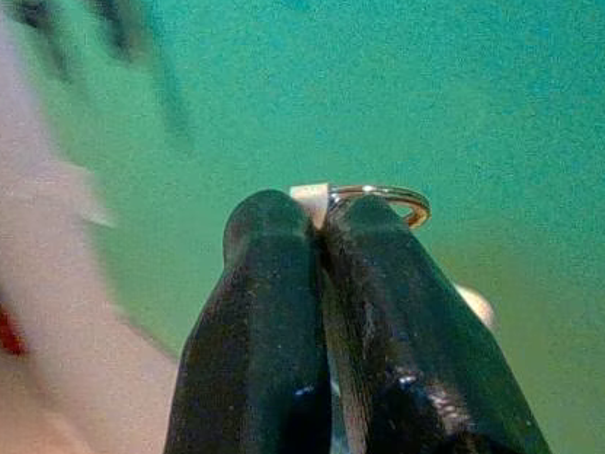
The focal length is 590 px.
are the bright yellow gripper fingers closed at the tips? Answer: They're closed, but they're dark, not yellow.
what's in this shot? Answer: Two dark gripper fingers are closed at the tips on a small white piece with a shiny metal ring beside it, over a blurry green surface.
Tell me whether the spot at (266,255) is closer to the camera than the white tag at (307,197). Yes or no? Answer: Yes
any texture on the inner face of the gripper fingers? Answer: Yes, fine ridges are visible on the inner side, in the gap between the fingers.
distance from the spot at (365,160) to the white tag at (307,197)? Answer: Approx. 8.3 cm
I want to know how far the spot at (266,156) is from the camera. Answer: Approx. 21.3 cm
